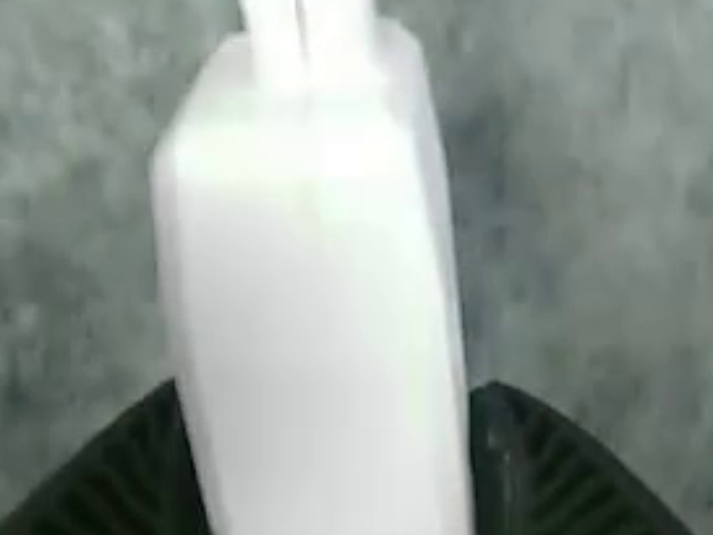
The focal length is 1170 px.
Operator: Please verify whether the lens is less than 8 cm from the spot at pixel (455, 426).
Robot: No.
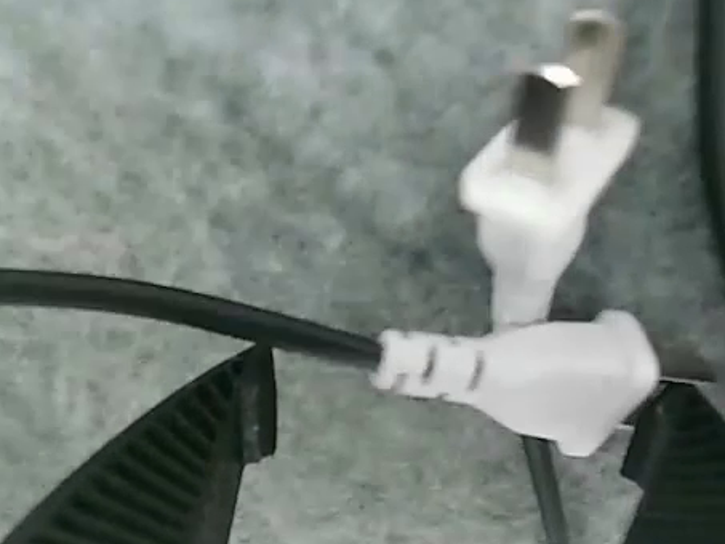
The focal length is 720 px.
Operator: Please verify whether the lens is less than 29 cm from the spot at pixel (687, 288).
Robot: Yes.
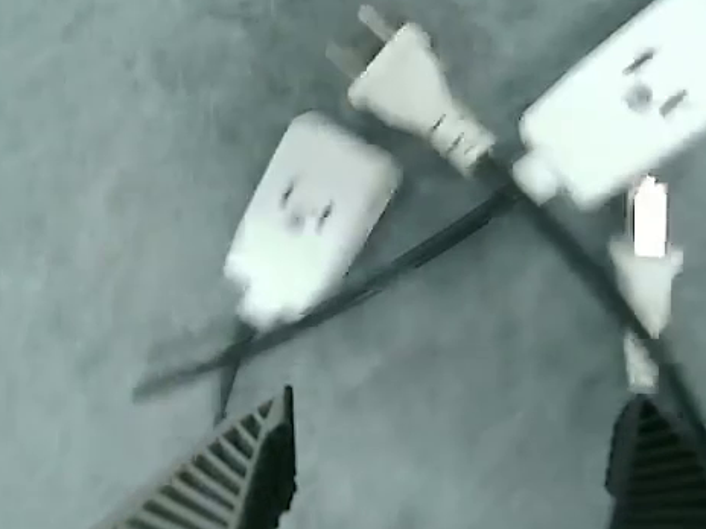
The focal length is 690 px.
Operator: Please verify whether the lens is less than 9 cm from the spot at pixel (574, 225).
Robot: No.
